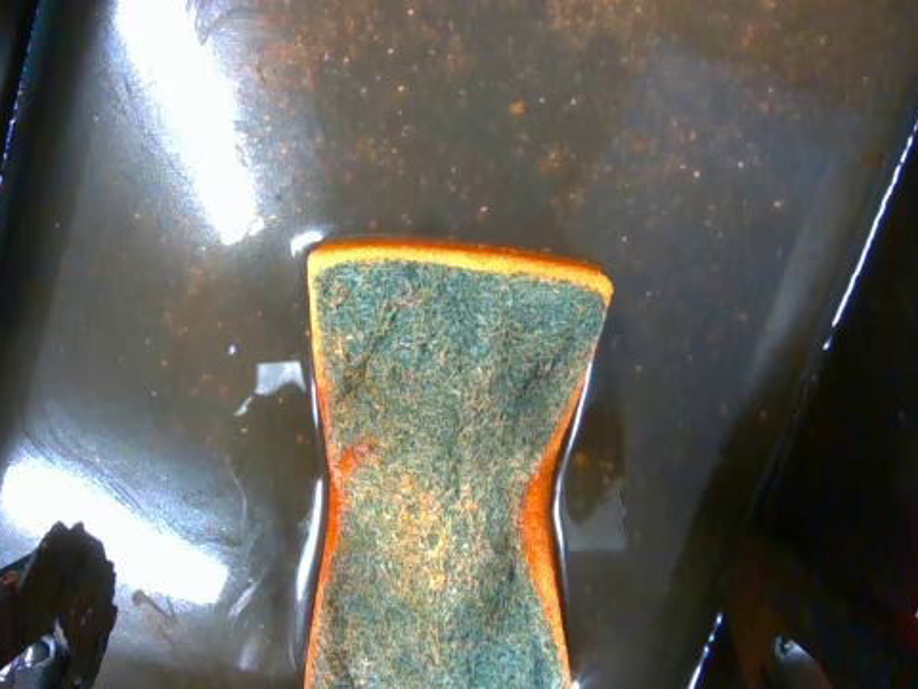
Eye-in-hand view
Work out where to send the fingers, relative to themselves, to reach the green-topped orange sponge near column 456, row 460. (Unit: cm) No need to be exact.
1 cm right / 0 cm up / 2 cm forward
